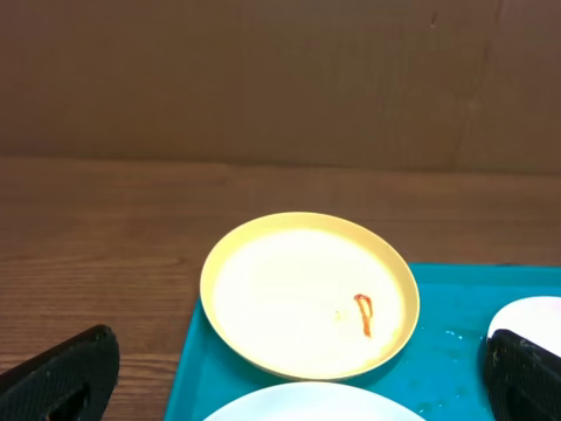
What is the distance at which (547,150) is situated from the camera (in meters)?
0.622

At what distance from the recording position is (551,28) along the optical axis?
522 mm

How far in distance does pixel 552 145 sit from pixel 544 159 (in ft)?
0.087

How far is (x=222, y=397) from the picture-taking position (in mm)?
262

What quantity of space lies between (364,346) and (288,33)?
16.42 inches

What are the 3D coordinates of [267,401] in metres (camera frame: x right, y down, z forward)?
(-0.008, 0.120, 0.238)

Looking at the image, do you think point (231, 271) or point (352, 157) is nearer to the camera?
point (231, 271)

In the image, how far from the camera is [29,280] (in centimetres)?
36.4

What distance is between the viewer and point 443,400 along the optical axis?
26.1 centimetres

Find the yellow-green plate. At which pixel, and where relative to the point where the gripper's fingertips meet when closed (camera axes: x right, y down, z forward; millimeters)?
(310, 296), offset (22, 43, 244)

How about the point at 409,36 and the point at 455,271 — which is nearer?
the point at 455,271

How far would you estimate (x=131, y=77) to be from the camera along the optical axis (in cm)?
55.1

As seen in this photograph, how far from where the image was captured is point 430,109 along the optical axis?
0.579 meters

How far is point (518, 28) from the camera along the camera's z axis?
521mm

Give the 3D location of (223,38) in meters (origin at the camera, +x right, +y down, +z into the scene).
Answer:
(-0.077, -0.235, 0.521)

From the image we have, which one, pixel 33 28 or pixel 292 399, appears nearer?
pixel 292 399

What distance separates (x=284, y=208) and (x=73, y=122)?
355mm

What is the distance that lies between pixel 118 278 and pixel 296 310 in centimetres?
17.4
